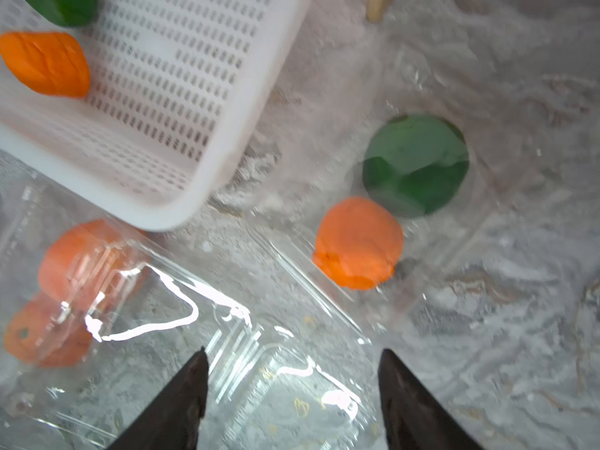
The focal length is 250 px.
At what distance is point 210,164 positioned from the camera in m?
0.14

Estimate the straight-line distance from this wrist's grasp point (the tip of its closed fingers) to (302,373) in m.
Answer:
0.16

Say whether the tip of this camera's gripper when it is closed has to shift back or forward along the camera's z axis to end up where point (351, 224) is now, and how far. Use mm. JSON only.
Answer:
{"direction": "forward", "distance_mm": 82}

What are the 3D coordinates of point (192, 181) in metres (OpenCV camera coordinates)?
(-0.062, -0.024, 0.143)

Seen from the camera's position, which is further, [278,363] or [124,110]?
[124,110]

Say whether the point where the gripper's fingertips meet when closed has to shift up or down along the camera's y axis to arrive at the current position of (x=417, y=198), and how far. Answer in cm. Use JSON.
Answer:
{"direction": "up", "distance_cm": 6.6}

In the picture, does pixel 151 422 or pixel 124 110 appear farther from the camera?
pixel 124 110

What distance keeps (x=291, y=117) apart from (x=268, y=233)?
10.8 cm

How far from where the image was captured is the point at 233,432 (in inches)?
9.57

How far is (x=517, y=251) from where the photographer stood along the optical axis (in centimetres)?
21.6

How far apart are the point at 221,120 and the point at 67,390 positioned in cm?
33.4

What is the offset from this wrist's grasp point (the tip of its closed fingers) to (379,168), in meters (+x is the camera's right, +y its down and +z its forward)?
(0.061, -0.088, 0.089)

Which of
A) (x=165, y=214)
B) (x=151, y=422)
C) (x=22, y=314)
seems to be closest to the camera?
(x=151, y=422)

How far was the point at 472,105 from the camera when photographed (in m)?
0.22

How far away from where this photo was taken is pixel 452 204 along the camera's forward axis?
22.3 cm

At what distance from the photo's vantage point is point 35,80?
0.711 ft

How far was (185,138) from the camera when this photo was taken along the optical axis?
25.2 centimetres

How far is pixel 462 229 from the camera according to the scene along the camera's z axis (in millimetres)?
222

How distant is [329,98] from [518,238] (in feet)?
0.65

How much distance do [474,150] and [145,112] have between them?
1.058 ft

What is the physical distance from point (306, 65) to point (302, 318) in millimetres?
227

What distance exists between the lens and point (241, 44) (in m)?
0.25

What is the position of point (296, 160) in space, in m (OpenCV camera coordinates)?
(-0.004, -0.058, 0.242)

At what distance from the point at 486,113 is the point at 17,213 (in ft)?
1.66

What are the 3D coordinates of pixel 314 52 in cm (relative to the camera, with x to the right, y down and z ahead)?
(1.4, -15.6, 24.3)

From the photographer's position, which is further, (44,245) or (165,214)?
(44,245)

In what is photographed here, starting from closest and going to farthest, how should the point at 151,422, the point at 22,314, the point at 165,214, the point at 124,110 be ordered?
the point at 151,422 → the point at 165,214 → the point at 22,314 → the point at 124,110
